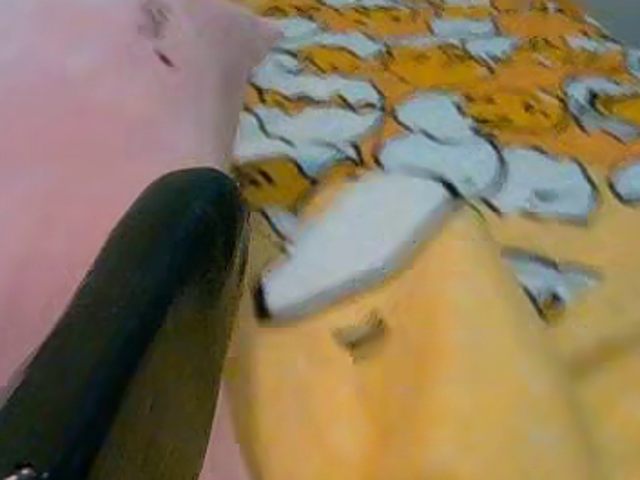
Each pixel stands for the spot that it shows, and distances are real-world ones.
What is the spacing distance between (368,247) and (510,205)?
23.6 cm

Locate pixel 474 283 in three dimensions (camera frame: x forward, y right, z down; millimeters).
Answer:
(294, 62, 18)

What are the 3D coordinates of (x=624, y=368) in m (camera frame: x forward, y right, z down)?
(0.377, 0.159, 0.068)

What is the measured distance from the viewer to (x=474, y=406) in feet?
0.779

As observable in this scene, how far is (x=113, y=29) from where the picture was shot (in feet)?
1.197

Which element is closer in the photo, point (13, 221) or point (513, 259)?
point (13, 221)

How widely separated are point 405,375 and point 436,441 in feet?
0.136

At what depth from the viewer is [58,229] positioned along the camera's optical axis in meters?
0.258

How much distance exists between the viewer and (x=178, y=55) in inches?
14.48

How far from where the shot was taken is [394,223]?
1.139 ft

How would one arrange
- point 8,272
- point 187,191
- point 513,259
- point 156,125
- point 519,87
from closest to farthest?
1. point 187,191
2. point 8,272
3. point 156,125
4. point 513,259
5. point 519,87

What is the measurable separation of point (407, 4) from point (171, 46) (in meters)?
0.785

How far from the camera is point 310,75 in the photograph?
0.788 m

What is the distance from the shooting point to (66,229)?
258mm

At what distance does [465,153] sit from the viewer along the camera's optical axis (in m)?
0.627

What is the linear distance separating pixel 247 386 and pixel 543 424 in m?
0.125

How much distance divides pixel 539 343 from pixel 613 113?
0.542 m

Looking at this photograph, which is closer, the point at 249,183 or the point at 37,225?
the point at 37,225

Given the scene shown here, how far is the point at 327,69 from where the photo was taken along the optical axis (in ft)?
2.660

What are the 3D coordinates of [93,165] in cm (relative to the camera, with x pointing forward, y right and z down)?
(28.4, -8.3, -2.8)

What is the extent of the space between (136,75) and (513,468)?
0.763 feet

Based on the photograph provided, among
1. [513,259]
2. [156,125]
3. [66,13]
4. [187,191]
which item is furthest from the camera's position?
[513,259]

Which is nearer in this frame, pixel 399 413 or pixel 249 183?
pixel 399 413
